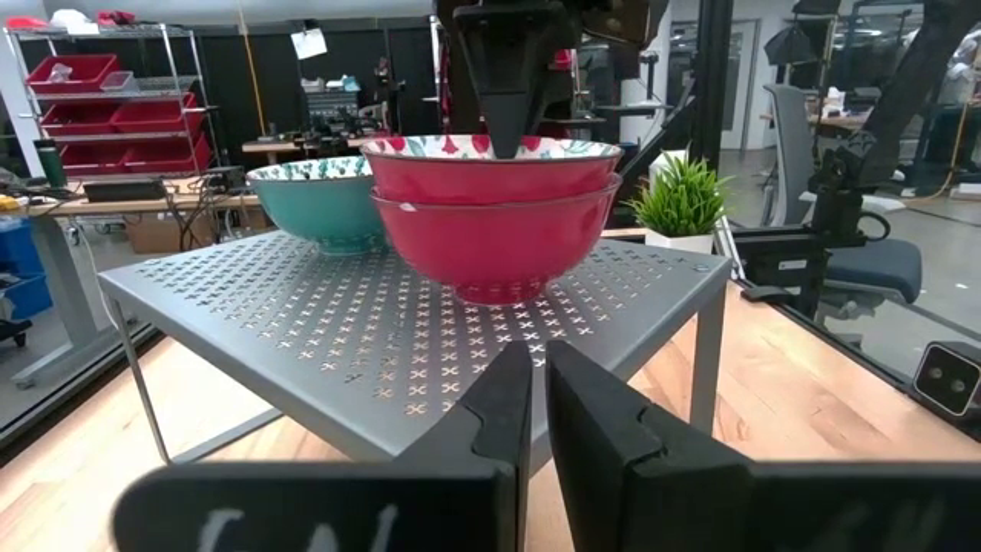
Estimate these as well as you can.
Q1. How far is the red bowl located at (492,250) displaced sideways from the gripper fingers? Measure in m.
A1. Left 0.011 meters

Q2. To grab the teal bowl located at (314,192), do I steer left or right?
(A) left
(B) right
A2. A

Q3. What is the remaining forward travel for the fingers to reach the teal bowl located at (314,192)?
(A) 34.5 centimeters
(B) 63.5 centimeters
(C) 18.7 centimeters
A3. C

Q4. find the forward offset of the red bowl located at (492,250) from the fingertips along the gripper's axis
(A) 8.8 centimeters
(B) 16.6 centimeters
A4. A

